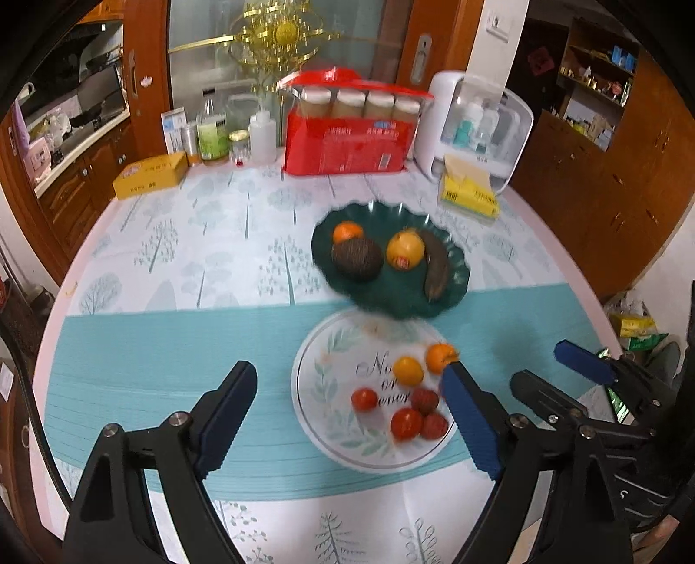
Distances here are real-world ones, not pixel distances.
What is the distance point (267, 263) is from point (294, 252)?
44mm

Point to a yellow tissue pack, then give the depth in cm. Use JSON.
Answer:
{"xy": [469, 192], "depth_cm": 49.1}

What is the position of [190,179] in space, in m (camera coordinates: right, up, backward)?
(-0.358, 0.263, -0.498)

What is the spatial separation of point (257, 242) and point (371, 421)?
302mm

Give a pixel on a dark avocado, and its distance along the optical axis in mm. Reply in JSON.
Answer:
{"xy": [356, 258], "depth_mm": 326}

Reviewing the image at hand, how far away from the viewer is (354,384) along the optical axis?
28.3 centimetres

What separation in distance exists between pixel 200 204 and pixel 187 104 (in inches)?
13.77

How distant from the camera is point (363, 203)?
496mm

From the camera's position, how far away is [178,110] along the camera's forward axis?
46.0 centimetres

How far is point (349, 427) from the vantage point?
25.2cm

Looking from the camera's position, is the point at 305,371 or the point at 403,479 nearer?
the point at 403,479

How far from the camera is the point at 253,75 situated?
0.475m

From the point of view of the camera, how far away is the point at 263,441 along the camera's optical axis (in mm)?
230

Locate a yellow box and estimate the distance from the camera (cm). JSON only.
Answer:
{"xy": [150, 175], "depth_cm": 43.3}

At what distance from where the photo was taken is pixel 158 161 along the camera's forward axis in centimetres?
46.5

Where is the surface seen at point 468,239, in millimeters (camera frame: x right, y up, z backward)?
(240, 107, -475)

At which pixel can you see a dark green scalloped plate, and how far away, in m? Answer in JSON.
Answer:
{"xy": [455, 284], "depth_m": 0.370}

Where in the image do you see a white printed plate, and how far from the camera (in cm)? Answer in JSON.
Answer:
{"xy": [321, 373], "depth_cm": 28.5}

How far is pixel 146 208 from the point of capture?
0.424 metres

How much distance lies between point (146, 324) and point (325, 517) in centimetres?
31.6

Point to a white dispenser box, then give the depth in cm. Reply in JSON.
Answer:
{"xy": [472, 126], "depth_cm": 53.0}

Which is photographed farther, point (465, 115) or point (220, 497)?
point (465, 115)

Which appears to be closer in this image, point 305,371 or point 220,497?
point 220,497
